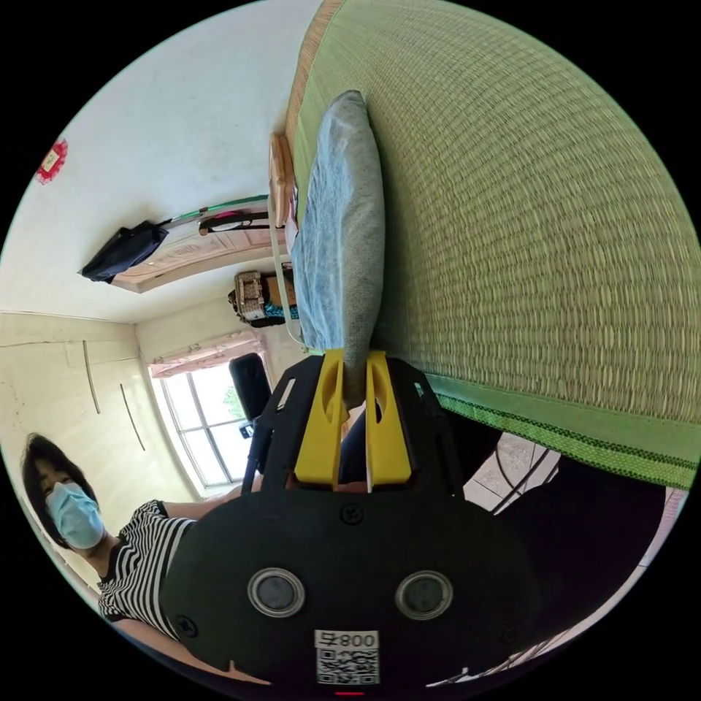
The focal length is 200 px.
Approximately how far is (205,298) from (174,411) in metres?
1.929

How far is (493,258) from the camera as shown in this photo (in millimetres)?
78

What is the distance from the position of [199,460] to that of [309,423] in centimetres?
420.2

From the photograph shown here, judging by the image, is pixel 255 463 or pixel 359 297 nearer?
pixel 255 463

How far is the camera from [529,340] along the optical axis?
6.9cm

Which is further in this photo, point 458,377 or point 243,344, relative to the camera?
point 243,344

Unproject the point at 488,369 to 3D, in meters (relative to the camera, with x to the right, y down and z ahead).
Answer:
(0.069, 0.008, 0.093)

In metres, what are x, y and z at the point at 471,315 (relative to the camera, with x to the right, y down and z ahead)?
(0.063, -0.021, 0.098)

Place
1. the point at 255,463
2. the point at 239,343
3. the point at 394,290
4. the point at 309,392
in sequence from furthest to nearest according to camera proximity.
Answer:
the point at 239,343
the point at 394,290
the point at 309,392
the point at 255,463

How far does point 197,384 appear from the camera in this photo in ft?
8.493

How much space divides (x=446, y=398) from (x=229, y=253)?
2.142m

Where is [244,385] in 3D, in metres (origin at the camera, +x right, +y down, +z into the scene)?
(-0.117, 0.033, 0.200)

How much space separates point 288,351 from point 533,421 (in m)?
2.950

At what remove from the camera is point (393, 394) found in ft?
0.286

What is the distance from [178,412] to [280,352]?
6.775 ft

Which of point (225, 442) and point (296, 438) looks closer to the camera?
point (296, 438)

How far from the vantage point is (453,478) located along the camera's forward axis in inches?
2.23

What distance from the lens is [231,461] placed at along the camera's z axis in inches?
114.80

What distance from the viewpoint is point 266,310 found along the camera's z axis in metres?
2.136

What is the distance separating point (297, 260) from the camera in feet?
1.272

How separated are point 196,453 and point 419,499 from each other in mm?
4171

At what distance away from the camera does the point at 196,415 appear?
8.673 feet

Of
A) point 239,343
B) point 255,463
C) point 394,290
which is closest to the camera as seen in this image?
point 255,463
